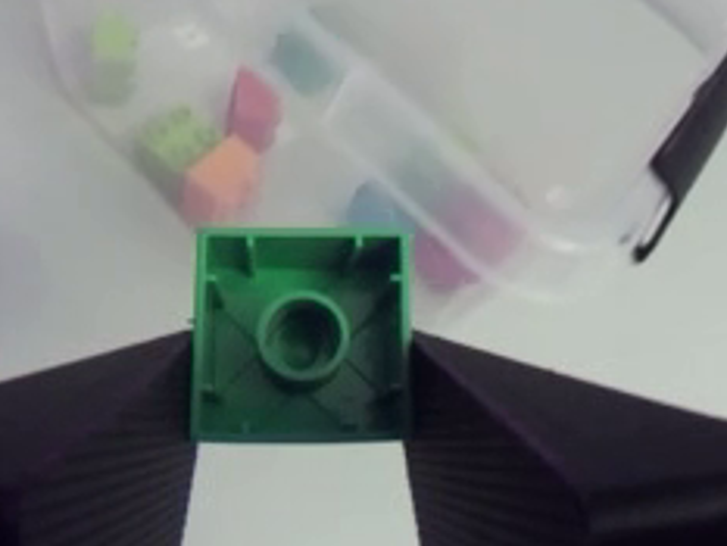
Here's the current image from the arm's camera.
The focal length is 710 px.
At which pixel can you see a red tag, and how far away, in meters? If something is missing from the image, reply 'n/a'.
n/a
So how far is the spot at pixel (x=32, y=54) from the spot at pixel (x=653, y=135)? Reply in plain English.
About 0.320 metres.
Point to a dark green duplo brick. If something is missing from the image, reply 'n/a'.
(x=304, y=338)
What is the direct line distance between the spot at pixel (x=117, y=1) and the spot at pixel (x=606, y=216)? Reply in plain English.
Somewhere around 0.189 metres.
